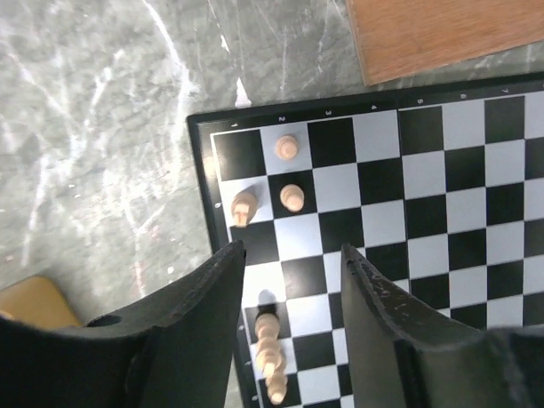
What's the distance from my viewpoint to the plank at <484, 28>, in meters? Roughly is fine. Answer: 0.25 m
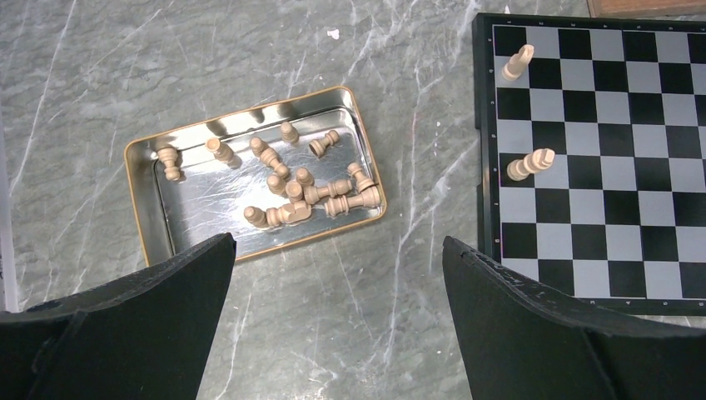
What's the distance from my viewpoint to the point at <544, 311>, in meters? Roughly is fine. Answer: 0.08 m
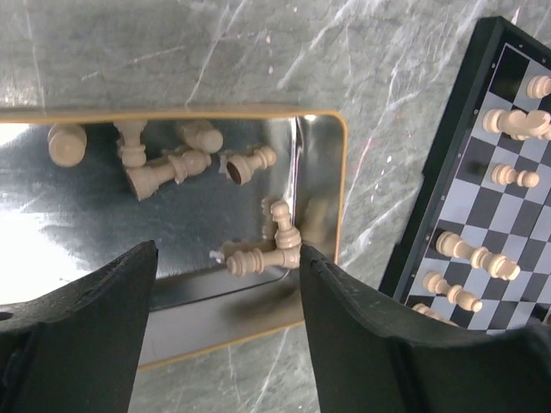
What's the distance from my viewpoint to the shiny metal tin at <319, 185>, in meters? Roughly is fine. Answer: 0.22 m
